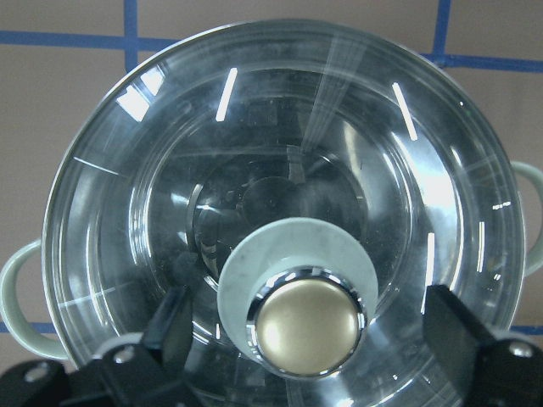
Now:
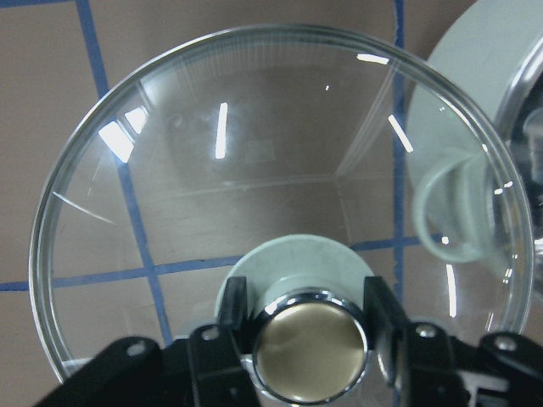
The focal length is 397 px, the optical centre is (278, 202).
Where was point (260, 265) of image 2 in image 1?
moved
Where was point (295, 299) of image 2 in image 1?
moved
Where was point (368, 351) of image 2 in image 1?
moved
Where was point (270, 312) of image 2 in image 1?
moved
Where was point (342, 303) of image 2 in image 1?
moved
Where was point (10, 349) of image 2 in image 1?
out of view
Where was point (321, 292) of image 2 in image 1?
moved
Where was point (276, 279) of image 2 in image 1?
moved
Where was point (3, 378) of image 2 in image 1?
out of view
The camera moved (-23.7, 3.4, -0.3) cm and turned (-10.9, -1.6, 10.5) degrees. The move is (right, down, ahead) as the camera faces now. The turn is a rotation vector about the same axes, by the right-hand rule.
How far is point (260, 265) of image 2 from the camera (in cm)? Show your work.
Same point in image 1: it moved, so can't triangulate
Depth ~ 15.9 cm
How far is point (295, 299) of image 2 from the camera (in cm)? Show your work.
Same point in image 1: it moved, so can't triangulate
Depth ~ 13.4 cm
